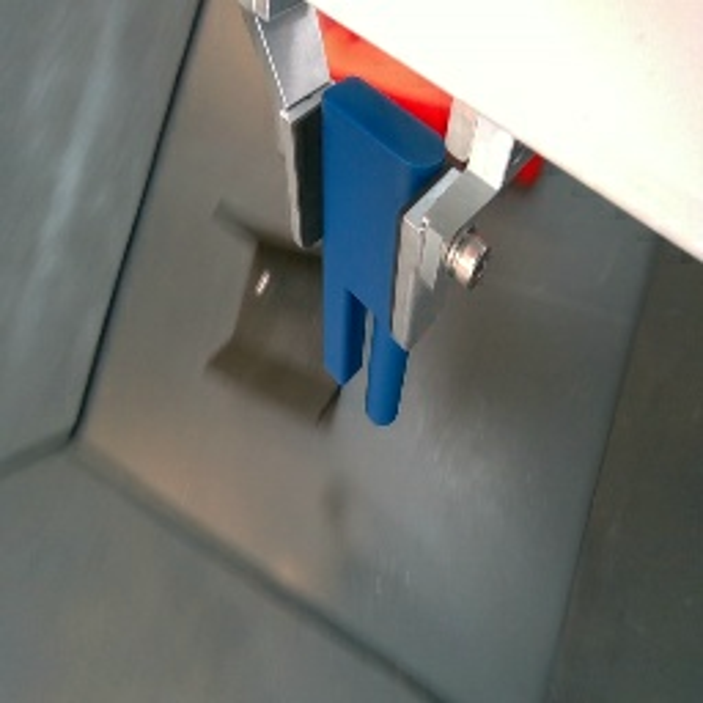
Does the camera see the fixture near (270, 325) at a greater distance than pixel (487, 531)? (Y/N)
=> Y.
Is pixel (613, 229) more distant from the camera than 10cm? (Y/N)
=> Y.
